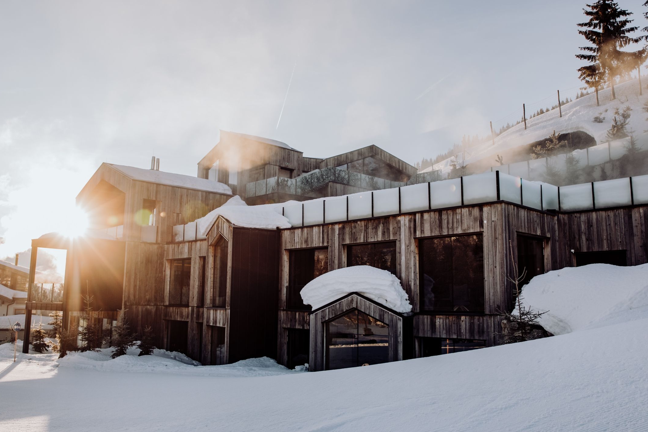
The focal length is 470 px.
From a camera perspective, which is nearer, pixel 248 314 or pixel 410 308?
pixel 410 308

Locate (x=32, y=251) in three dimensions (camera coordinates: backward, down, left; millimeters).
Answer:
(-25052, 1838, 15276)

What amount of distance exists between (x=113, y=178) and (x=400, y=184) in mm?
18388

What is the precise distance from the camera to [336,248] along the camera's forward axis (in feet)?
59.6

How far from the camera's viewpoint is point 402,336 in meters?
14.6

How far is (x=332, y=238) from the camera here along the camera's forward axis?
1829 centimetres

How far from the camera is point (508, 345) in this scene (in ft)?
30.3

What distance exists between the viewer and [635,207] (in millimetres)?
14707

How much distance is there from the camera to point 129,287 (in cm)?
2432

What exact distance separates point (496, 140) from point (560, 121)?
1061cm

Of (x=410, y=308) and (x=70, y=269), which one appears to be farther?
(x=70, y=269)

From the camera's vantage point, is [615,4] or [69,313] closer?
[69,313]

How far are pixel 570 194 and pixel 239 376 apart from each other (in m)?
12.6

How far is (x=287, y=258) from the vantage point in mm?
20001

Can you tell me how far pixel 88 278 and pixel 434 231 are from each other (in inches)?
681

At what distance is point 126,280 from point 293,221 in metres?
10.2

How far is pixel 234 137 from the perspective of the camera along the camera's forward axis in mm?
31556

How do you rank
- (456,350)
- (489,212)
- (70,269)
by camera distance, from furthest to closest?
(70,269) > (456,350) > (489,212)

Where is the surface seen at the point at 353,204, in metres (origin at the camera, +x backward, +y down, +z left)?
(-17.75, -0.43, -1.12)

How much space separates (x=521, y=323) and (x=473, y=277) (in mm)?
2935

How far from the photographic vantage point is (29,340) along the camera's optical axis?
82.1 ft

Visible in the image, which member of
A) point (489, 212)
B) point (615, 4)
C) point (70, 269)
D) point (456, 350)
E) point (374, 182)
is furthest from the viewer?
point (615, 4)

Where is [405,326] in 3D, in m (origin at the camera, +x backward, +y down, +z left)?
(-14.76, 3.42, -2.52)
